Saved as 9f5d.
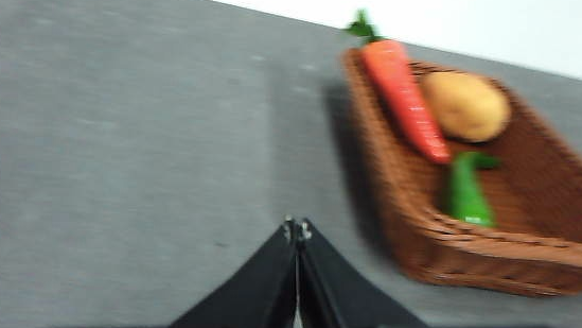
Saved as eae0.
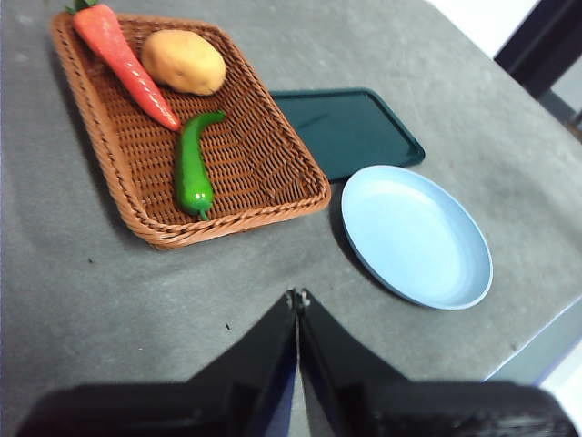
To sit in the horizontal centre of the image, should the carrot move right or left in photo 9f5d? left
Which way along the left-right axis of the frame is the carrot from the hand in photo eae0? left
